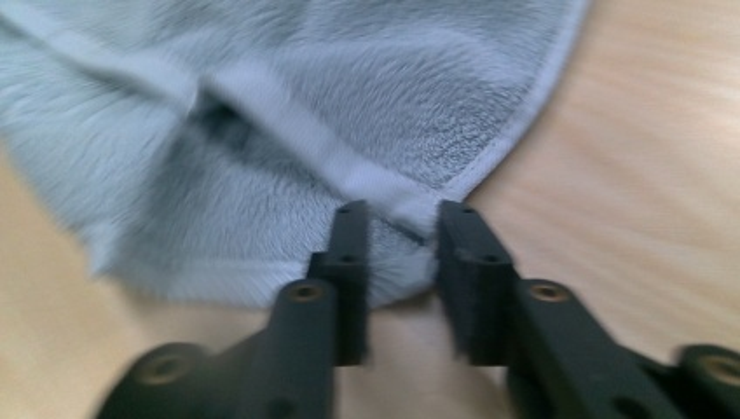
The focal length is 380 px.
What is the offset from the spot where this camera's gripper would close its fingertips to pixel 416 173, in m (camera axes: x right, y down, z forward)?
(0.005, -0.017, 0.003)

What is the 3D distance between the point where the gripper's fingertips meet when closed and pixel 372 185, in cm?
1.6

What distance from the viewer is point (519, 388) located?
6.8cm

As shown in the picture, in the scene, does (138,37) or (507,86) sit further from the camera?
(138,37)

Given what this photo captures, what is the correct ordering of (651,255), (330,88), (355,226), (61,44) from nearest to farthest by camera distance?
(355,226), (651,255), (330,88), (61,44)

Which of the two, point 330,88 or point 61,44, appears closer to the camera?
point 330,88

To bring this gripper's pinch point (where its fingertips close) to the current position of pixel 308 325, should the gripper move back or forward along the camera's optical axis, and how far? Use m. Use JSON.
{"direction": "back", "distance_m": 0.051}

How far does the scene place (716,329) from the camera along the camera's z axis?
0.099m

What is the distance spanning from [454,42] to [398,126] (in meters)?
0.040

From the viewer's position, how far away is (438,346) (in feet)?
0.366

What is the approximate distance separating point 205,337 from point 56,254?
0.088m

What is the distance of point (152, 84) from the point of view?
16.6 centimetres

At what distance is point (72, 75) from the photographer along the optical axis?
180 millimetres

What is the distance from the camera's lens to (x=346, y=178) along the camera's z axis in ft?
0.386

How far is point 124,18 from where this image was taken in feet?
0.639

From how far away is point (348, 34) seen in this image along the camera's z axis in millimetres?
158

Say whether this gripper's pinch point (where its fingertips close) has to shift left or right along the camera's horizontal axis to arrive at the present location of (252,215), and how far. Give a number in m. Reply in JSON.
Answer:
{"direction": "left", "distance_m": 0.047}

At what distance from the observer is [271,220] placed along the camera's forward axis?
0.391 feet

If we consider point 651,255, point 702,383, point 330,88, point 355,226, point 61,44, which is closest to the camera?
point 702,383

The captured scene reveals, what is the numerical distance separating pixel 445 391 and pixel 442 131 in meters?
0.078

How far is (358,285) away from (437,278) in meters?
0.027

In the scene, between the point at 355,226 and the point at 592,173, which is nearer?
the point at 355,226

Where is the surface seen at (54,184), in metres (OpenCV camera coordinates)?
(-0.122, -0.010, 0.146)

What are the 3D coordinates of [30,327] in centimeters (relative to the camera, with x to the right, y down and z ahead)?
(-12.5, 4.4, 13.9)

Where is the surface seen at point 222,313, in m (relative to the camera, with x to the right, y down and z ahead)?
(-0.041, 0.029, 0.106)
